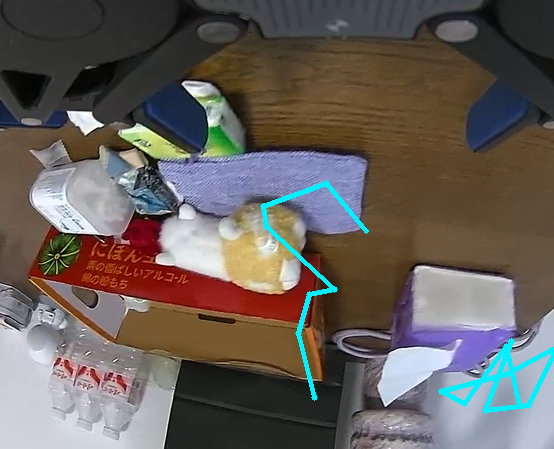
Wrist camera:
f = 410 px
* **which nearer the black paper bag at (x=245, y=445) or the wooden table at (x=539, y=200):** wooden table
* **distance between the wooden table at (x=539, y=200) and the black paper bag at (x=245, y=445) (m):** 0.50
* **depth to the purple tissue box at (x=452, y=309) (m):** 0.32
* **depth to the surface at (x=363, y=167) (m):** 0.24
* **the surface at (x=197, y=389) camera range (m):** 0.57
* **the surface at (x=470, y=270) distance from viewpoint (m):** 0.34
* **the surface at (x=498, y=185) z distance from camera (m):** 0.25
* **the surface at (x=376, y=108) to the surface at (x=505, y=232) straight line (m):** 0.16
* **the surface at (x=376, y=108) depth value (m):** 0.22
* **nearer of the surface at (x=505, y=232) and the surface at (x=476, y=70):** surface at (x=476, y=70)
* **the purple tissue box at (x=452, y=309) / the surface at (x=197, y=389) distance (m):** 0.41
